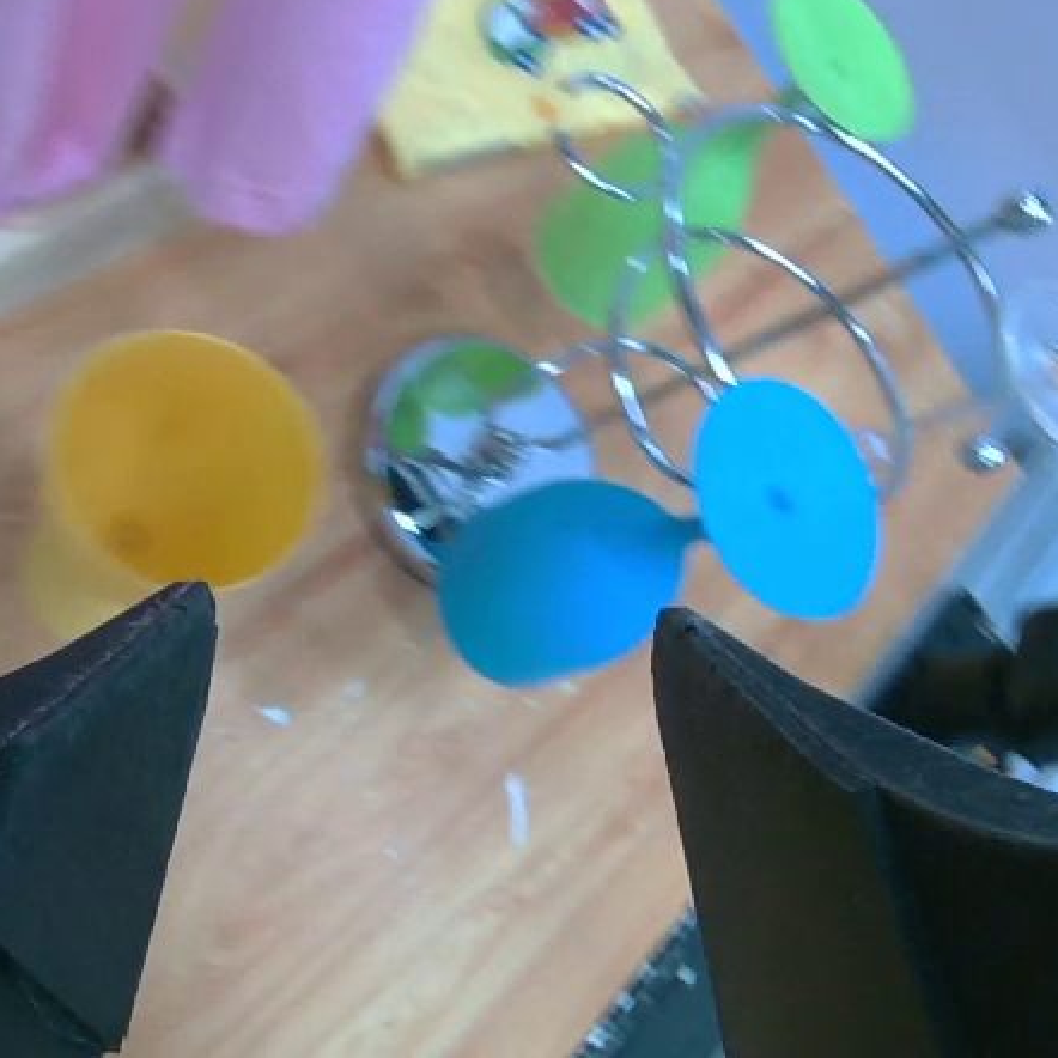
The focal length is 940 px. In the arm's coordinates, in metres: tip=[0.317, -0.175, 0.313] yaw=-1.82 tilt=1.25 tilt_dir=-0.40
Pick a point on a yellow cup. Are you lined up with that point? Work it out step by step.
Yellow cup: at (185, 460)
Where the gripper would land if lowered straight down: (137, 742)
Error right in the picture ≈ -0.010 m, ignoring height (the point only appears right of the landing spot because of the viewpoint)
Error up in the picture ≈ 0.093 m
Picture right, in the arm's axes = (cos(yaw), sin(yaw)) = (cos(-1.82), sin(-1.82)) = (-0.247, -0.969)
Picture up, in the arm's axes = (-sin(yaw), cos(yaw)) = (0.969, -0.247)
Move = error right × picture right + error up × picture up = -0.010 × (-0.247, -0.969) + 0.093 × (0.969, -0.247) = (0.093, -0.013) m
Target = tip + move = (0.317, -0.175) + (0.093, -0.013) = (0.410, -0.188) m
Distance to move = √(0.093² + (-0.013)²) = 0.094 m
Lined up (within 0.02 m)? 0.094 ≥ 0.02, so no
